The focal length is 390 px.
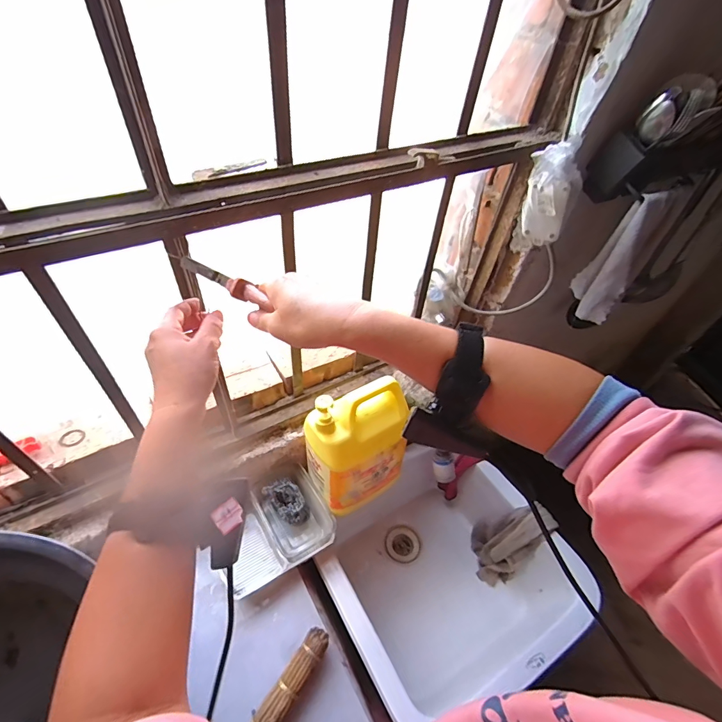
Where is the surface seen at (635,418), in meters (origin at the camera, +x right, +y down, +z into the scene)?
(0.189, 0.039, 0.271)

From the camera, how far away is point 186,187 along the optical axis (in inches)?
16.50

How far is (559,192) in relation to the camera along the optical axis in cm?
58.6

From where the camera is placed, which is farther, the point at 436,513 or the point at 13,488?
the point at 436,513

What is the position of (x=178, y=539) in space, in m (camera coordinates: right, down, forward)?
(-0.143, 0.140, 0.310)

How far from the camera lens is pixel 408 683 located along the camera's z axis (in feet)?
2.508

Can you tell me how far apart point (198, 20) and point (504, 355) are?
45.2 centimetres

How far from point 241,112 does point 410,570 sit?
954 millimetres

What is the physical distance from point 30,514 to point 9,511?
2.7cm

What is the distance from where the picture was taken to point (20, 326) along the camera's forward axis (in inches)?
27.10

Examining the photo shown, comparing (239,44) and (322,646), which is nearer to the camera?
(239,44)

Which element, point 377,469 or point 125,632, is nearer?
point 125,632

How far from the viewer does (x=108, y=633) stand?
0.256 m

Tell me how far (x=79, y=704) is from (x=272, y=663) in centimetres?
49.0

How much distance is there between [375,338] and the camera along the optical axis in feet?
1.040

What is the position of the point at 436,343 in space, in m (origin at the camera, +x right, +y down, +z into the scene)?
(0.059, -0.014, 0.311)

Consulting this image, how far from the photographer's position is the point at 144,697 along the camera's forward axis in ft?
0.804

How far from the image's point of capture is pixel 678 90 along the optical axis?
0.546 m

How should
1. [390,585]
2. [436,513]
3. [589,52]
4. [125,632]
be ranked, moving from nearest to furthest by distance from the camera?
[125,632] < [589,52] < [390,585] < [436,513]

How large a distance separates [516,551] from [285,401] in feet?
1.933

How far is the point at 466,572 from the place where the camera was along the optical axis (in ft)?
3.027

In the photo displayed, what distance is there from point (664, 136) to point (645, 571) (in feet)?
2.015

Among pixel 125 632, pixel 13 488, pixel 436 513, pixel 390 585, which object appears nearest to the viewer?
pixel 125 632
